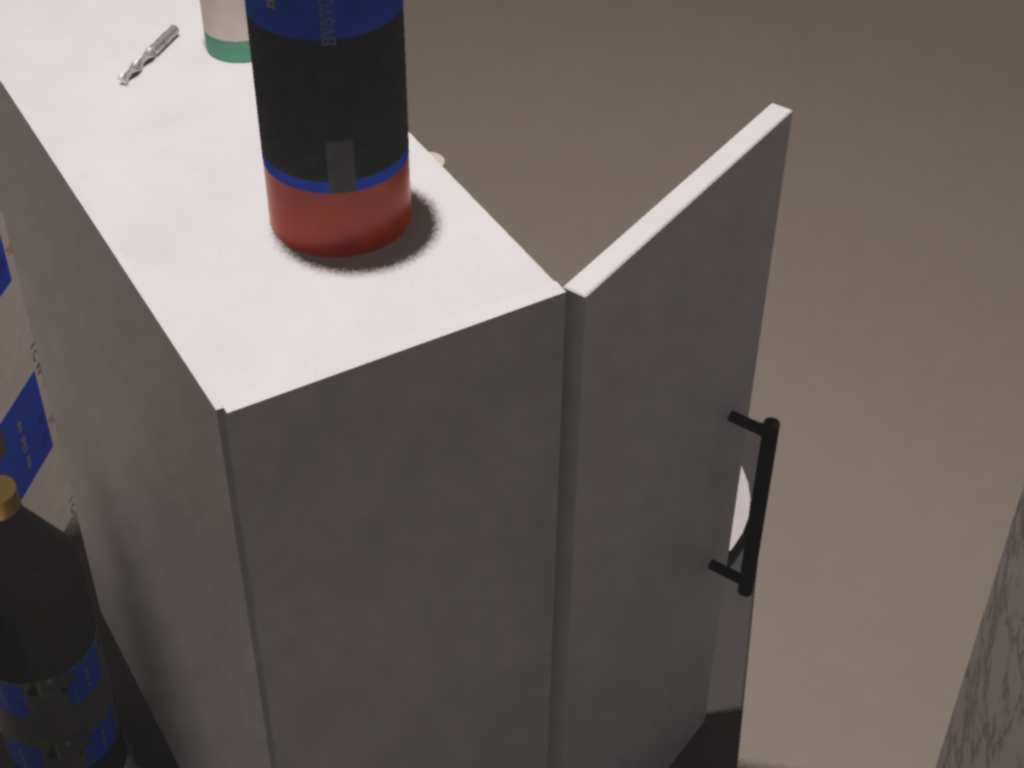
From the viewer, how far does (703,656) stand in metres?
1.251

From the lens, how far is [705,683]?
128.8cm

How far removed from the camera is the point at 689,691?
1.258 metres

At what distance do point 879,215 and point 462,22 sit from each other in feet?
3.973

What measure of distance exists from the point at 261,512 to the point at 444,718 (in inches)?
9.88

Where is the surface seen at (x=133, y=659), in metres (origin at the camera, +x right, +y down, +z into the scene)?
(-0.314, 0.229, 1.327)

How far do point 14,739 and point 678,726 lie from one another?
0.515 metres

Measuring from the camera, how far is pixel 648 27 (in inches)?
156.03

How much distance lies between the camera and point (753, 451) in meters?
1.580

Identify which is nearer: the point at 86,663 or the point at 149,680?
the point at 86,663

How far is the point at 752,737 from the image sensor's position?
2369mm

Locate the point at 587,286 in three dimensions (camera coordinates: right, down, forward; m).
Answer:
(0.038, -0.050, 0.812)

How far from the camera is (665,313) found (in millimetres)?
904

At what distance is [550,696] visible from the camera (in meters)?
1.033

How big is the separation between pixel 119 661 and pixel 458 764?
1.544 feet

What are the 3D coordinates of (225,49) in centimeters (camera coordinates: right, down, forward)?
(-17.4, -20.3, 96.9)

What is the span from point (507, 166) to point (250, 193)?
265.4 cm

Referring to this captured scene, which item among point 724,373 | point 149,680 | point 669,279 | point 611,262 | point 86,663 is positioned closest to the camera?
point 611,262

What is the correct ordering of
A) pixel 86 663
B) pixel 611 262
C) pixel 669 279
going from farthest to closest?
pixel 86 663 → pixel 669 279 → pixel 611 262

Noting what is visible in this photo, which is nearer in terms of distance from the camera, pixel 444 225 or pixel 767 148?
pixel 444 225

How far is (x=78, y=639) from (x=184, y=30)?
0.455 metres

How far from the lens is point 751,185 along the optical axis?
93.5 centimetres

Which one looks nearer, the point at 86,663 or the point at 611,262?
the point at 611,262
